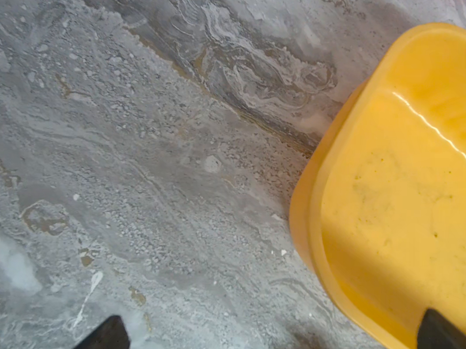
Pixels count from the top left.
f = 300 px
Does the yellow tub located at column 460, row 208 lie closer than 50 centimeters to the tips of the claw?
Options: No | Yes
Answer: Yes
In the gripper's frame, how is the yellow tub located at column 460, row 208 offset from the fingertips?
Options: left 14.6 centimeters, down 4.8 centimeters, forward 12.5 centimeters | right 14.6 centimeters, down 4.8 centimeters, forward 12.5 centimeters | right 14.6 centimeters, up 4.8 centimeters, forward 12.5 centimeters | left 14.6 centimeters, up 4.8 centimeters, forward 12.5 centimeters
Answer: right 14.6 centimeters, down 4.8 centimeters, forward 12.5 centimeters
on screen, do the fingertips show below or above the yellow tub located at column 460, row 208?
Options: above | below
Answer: below
